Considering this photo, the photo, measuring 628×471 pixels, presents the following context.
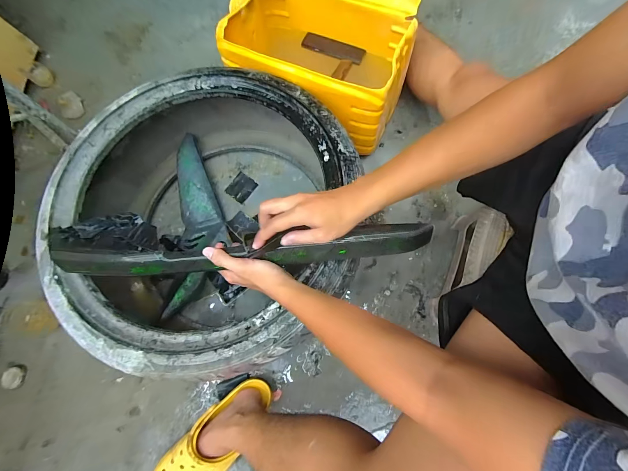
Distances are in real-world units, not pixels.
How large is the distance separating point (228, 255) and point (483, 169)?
0.342m

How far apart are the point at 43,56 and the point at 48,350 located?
0.927 m

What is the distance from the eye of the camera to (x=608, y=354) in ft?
0.667

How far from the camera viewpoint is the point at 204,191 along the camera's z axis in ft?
2.301

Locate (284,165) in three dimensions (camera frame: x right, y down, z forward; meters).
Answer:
(-0.081, -0.190, 0.762)

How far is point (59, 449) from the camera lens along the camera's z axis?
0.595 m

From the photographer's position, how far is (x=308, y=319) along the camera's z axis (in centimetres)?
33.7

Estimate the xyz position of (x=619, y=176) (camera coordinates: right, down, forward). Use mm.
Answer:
(261, -50, 241)

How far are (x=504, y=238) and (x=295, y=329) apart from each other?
0.387m

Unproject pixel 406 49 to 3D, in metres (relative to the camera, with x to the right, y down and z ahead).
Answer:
(0.185, -0.372, 0.565)

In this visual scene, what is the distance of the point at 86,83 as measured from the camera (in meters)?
0.895

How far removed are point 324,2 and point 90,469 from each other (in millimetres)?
1133

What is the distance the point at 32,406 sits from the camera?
2.045 feet

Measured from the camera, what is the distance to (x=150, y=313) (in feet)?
2.124

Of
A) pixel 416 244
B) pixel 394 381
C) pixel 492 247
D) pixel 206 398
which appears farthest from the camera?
pixel 206 398

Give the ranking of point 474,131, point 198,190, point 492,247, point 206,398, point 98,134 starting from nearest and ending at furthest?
point 474,131 → point 492,247 → point 98,134 → point 206,398 → point 198,190

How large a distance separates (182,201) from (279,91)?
1.183 ft

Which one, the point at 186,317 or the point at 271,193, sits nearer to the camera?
the point at 186,317

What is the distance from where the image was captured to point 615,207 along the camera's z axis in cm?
24.0

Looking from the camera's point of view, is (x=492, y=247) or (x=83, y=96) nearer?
(x=492, y=247)

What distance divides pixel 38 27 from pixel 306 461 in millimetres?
1468

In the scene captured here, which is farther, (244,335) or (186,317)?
(186,317)

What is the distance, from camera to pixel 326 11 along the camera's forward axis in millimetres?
666
